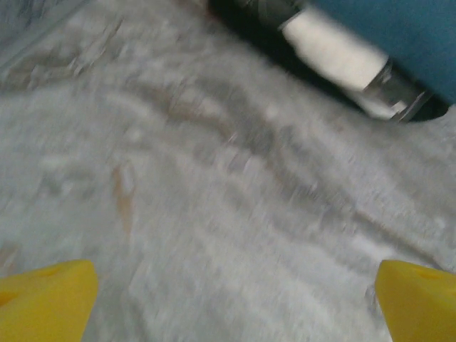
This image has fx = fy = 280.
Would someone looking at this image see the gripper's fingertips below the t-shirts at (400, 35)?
Yes
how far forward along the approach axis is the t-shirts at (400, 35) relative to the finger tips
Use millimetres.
Approximately 159 mm
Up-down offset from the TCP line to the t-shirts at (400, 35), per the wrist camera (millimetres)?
Up: 74 mm
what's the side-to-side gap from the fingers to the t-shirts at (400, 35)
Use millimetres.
Right: 121 mm
